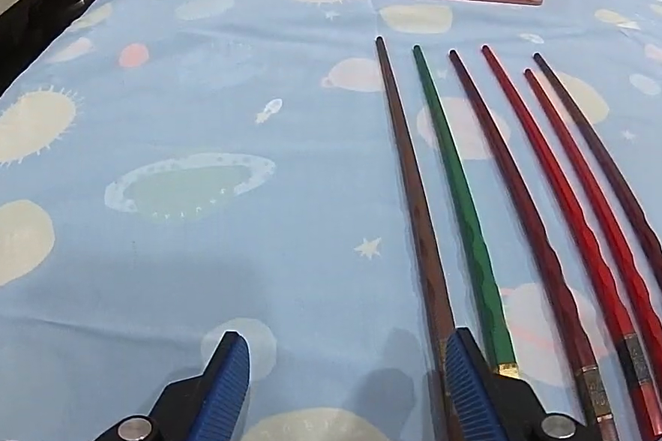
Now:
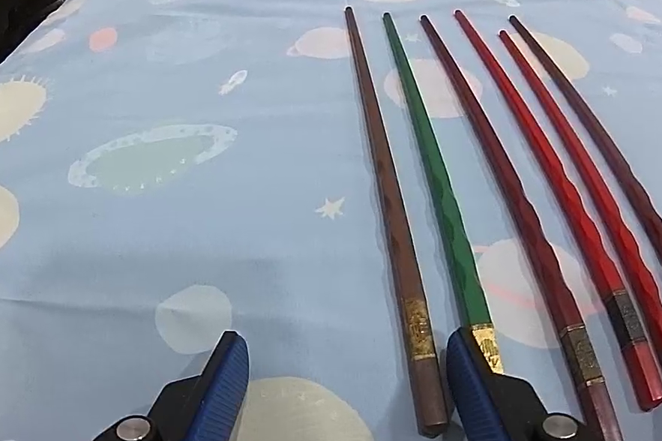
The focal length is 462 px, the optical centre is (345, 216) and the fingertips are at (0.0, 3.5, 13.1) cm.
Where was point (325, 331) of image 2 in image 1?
[366, 369]
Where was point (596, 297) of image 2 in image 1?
[608, 340]
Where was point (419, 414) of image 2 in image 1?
out of view
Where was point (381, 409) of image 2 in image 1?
out of view
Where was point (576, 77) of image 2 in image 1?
[596, 120]
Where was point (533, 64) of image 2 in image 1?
[556, 106]
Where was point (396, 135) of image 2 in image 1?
[429, 176]
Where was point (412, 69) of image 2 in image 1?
[443, 107]
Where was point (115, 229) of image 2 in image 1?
[155, 258]
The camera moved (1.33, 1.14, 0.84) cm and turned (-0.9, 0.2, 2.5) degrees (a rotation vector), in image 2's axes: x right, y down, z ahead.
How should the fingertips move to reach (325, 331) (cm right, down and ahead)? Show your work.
Same point in image 1: (366, 369)
Lens distortion: small
With the camera's turn undone = (366, 369) rotated by (0.9, -0.2, -2.5) degrees = (371, 360)
Disparity in x = 371 - 325 = 46 px
Pixels from centre = 371 - 345 = 26 px
Depth = (focal length × move right - pixels from centre × move ahead) / disparity = (462 × 1.33 - 26 × 0.84) / 46 = (614.46 - 21.84) / 46 = 592.62 / 46 = 12.9 cm
Right of the camera = (x - centre x) × depth / focal length = (325 - 345) × 12.9 / 462 = -0.6 cm
Down from the camera = (y - centre y) × depth / focal length = (331 - 216) × 12.9 / 462 = 3.2 cm
Offset = (right, down, depth) - fingertips = (-0.6, 3.2, 12.9) - (0.0, 3.5, 13.1) = (-0.6, -0.3, -0.2) cm
If I closed now, would that point be between the fingertips? yes
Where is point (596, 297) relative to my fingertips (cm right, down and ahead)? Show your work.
Same point in image 1: (608, 340)
Lens distortion: too large to triangulate
Depth by eye ≈ 13.5 cm
Right of the camera ≈ 8.3 cm
Down from the camera ≈ 2.7 cm
Offset = (right, down, depth) - fingertips = (8.3, 2.7, 13.5) - (0.0, 3.5, 13.1) = (8.3, -0.8, 0.4) cm
If I closed now, would that point be between the fingertips? no
